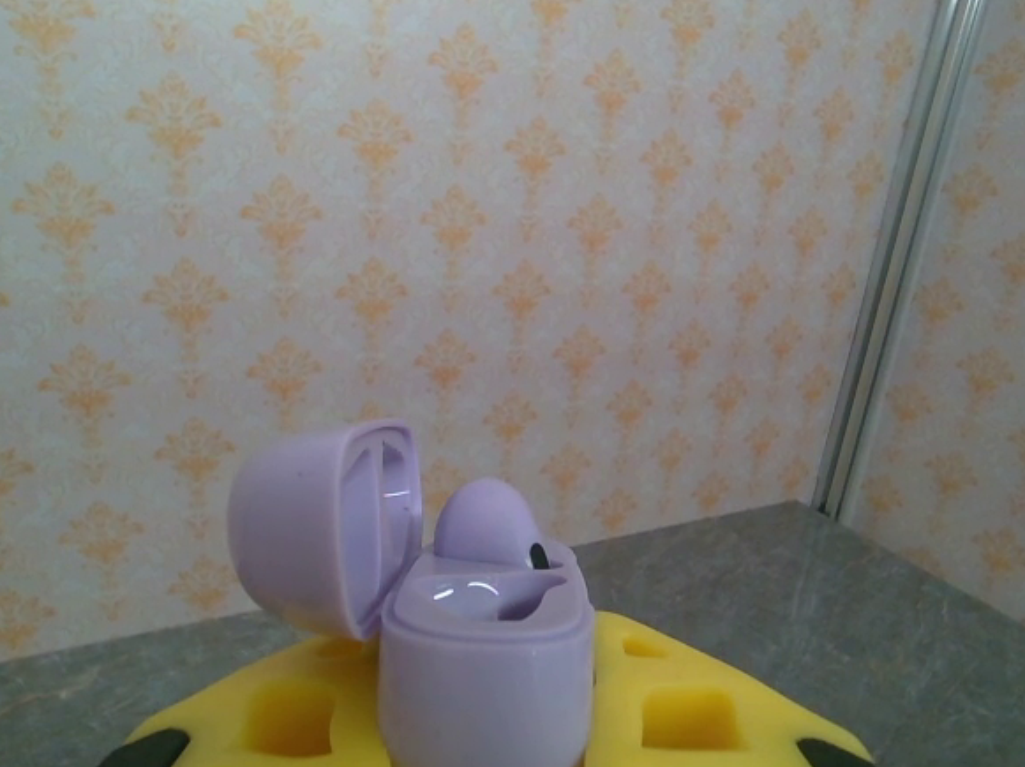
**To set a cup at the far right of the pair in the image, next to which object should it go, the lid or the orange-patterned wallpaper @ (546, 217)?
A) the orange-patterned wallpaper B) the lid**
A)

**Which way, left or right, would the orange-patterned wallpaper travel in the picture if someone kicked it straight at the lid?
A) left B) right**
A)

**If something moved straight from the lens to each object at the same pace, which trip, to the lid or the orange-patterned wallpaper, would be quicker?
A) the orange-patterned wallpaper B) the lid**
B)

